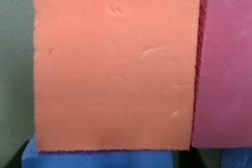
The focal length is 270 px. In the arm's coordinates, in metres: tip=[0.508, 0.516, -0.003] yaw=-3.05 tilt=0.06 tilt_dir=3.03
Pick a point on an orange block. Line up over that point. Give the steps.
Orange block: pixel (116, 66)
Going straight down, the gripper lands at: (109, 144)
Gap right in the picture ≈ 0.004 m
Gap up in the picture ≈ 0.062 m
Picture right, in the arm's axes = (cos(yaw), sin(yaw)) = (cos(-3.05), sin(-3.05)) = (-0.996, -0.091)
Picture up, in the arm's axes = (-sin(yaw), cos(yaw)) = (0.091, -0.996)
Move = gap right × picture right + gap up × picture up = 0.004 × (-0.996, -0.091) + 0.062 × (0.091, -0.996) = (0.002, -0.062) m
Target = tip + move = (0.508, 0.516) + (0.002, -0.062) = (0.510, 0.454) m
Length of the move = √(0.002² + (-0.062)²) = 0.062 m
Lined up before the move (within 0.02 m)? 0.062 ≥ 0.02, so no
